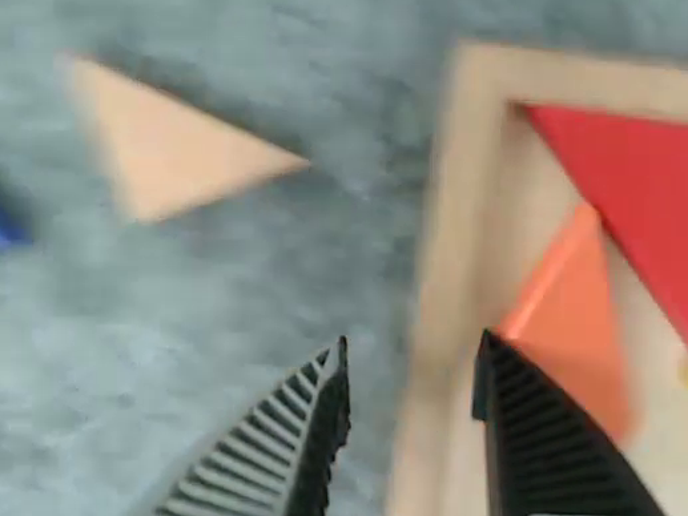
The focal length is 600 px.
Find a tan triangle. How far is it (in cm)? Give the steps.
Location: (177, 158)
Endpoints: (139, 218), (191, 107)
Size in pixels = √((191 - 139)² + (218 - 107)²) = 123 px
Physical size ≈ 2.3 cm
Distance from the camera = focal length × physical size / size in pixels = 600 × 2.3 / 123 = 11.2 cm
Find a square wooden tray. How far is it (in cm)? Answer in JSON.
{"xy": [502, 194], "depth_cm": 12.5}
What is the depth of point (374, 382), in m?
0.135
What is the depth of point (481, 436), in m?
0.137
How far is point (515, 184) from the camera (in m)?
0.124
